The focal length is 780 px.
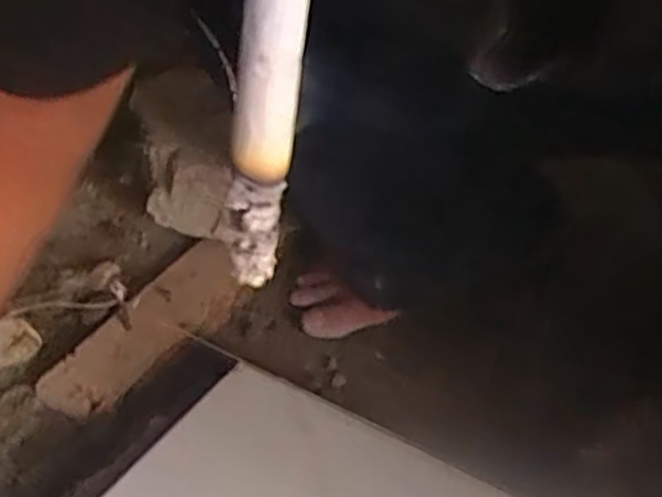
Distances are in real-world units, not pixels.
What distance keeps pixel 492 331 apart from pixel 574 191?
0.114 m

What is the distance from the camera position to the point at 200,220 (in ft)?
2.132

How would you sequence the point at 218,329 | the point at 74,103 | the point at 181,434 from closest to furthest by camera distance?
the point at 74,103 < the point at 181,434 < the point at 218,329

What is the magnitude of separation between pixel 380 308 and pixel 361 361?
1.85 inches

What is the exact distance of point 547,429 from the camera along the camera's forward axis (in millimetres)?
516

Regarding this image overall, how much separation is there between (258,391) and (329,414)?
1.95 inches

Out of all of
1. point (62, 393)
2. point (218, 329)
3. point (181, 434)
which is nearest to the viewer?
point (181, 434)

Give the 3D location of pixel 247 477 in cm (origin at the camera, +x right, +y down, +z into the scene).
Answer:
(-4.8, 13.1, 44.4)

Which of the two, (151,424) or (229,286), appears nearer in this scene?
(151,424)

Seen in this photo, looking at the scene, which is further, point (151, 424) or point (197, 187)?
point (197, 187)

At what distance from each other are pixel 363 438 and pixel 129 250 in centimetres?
33.7

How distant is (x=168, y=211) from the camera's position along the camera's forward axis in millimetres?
652

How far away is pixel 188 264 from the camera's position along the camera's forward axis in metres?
0.661

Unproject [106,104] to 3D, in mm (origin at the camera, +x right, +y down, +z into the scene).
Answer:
(-124, -80, 424)

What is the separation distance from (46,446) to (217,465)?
152 millimetres

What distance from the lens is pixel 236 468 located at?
0.450 metres

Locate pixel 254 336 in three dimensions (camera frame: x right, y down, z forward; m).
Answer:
(-0.061, 0.070, 0.614)

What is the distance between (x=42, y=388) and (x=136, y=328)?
0.083 metres

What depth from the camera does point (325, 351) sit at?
59.6cm

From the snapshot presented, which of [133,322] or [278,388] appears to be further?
[133,322]

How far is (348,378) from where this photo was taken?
1.898 feet

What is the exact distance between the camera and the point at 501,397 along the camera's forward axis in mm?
538

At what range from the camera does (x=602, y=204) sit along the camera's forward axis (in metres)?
0.543
